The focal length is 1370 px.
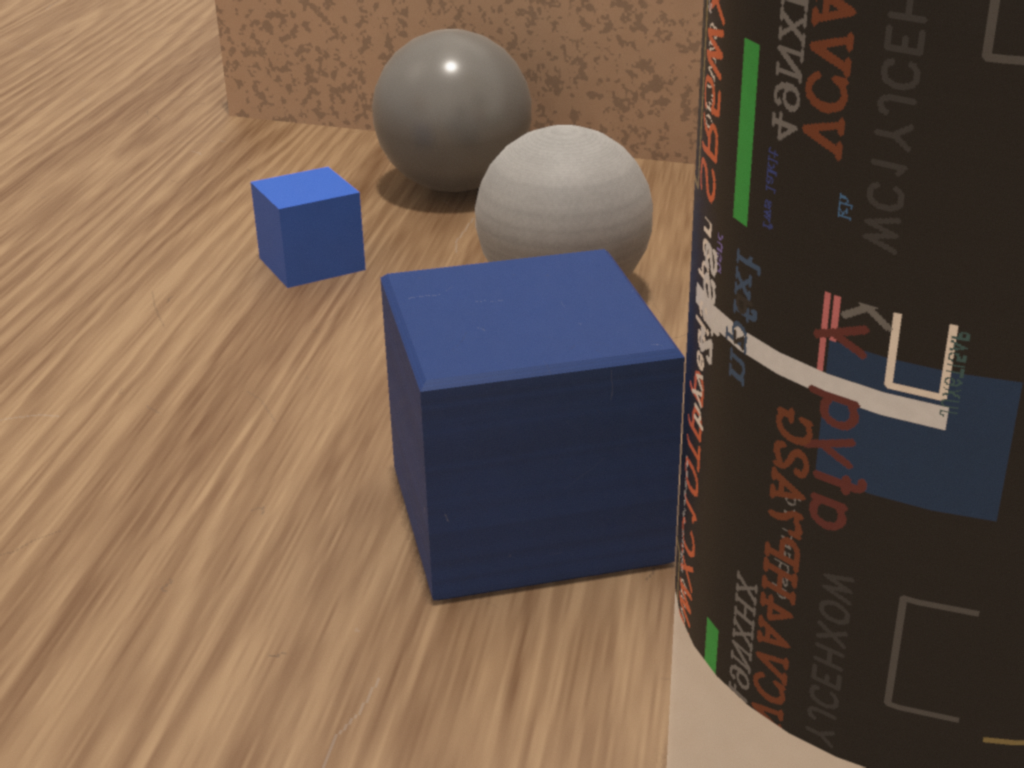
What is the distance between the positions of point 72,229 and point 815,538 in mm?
278

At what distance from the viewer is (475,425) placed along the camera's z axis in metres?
0.20

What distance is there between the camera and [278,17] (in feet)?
1.35

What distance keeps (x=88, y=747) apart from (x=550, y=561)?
0.245 feet

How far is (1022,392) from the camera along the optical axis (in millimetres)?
108

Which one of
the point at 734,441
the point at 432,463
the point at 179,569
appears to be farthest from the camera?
the point at 179,569

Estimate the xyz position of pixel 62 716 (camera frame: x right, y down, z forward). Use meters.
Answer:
(-0.065, 0.048, 0.198)

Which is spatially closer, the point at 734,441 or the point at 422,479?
the point at 734,441

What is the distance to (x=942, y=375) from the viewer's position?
0.11 metres

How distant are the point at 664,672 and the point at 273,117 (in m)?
0.28

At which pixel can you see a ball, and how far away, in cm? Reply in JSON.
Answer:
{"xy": [449, 108], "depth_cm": 34.6}

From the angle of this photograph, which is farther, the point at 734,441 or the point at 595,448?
the point at 595,448

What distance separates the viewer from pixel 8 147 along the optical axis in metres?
0.41

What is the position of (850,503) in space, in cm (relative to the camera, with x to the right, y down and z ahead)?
(3.0, 1.0, 12.0)

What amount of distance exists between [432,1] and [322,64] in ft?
0.14

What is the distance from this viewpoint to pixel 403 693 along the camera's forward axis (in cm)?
20.1

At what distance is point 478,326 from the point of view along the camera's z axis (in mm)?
214

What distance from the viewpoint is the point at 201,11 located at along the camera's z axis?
1.810ft
